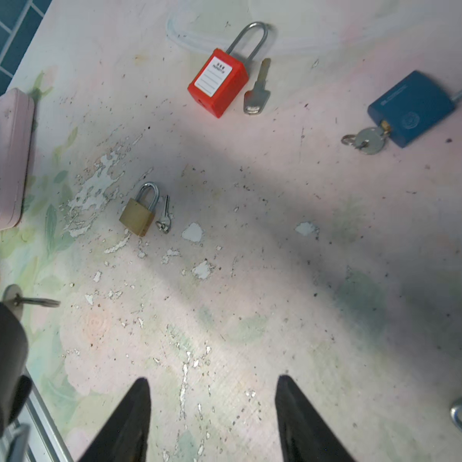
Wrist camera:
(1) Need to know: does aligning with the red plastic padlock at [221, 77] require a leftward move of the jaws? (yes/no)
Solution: No.
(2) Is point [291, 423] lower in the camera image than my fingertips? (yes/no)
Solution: Yes.
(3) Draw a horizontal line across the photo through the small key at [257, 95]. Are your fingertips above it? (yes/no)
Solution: No.
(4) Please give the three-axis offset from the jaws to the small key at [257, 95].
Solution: 2 inches right, 4 inches up, 8 inches forward.
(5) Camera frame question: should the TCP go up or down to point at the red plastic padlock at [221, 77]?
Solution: Up.
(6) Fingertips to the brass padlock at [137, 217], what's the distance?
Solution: 8 inches.
